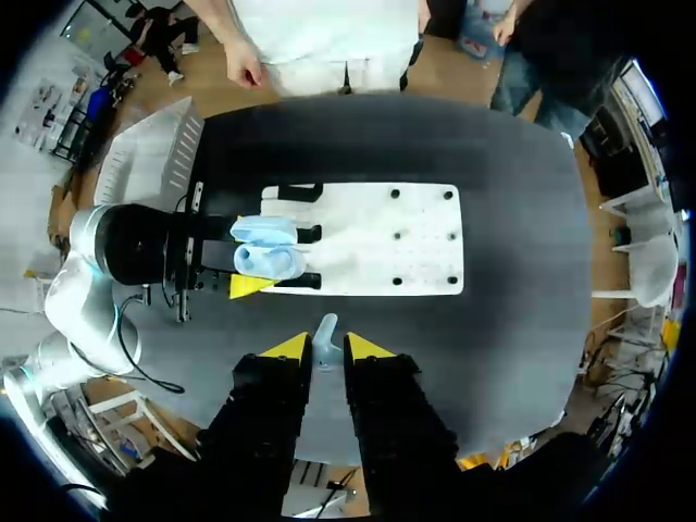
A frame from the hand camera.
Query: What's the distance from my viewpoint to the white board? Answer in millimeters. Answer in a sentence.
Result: Relative to the camera, the white board sits at a depth of 309 millimeters.
